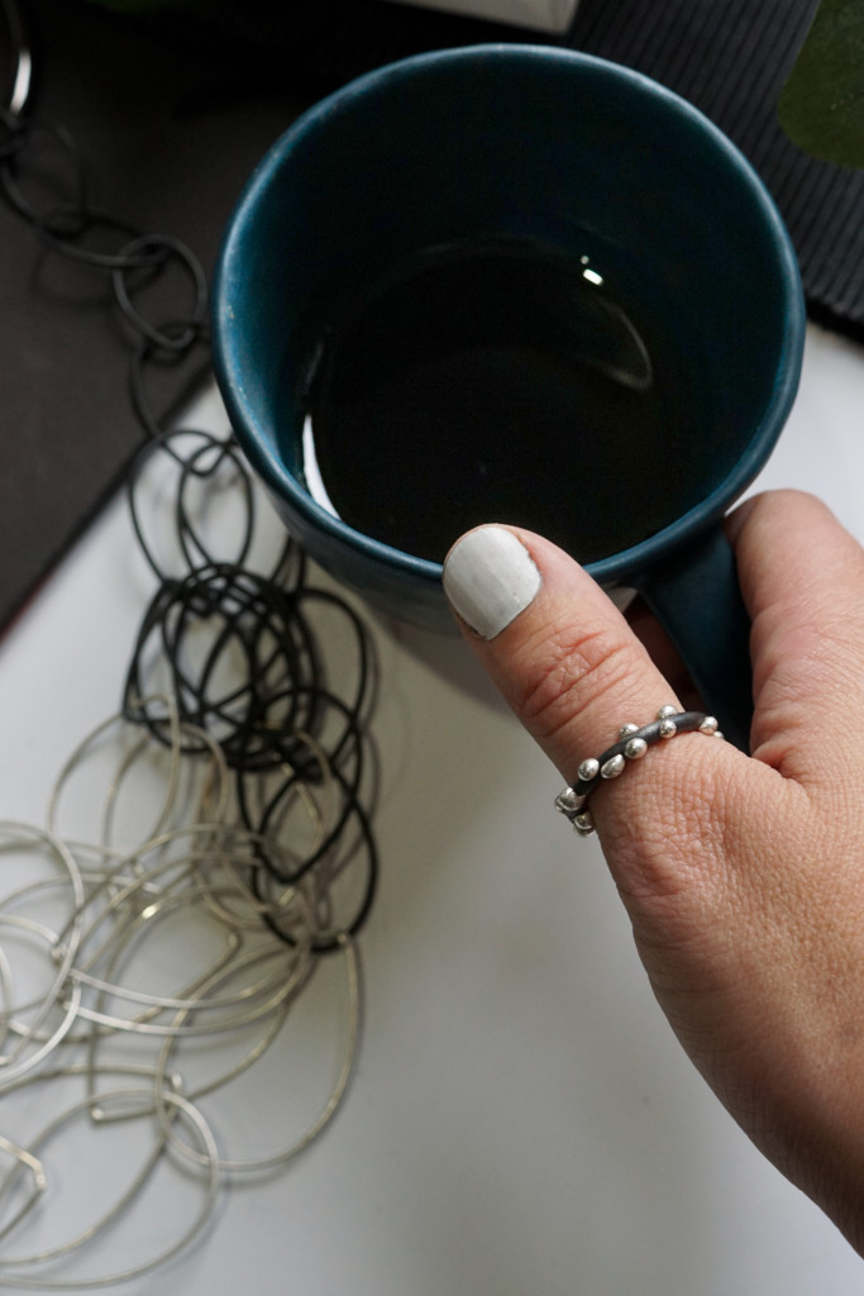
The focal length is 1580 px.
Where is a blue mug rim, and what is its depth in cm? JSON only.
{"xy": [424, 567], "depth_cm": 20.4}
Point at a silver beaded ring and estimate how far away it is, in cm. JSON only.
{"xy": [624, 756], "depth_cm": 20.0}
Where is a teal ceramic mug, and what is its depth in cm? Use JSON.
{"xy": [515, 336], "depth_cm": 26.8}
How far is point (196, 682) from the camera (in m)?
0.270
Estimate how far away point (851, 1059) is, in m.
0.195
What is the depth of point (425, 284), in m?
0.271
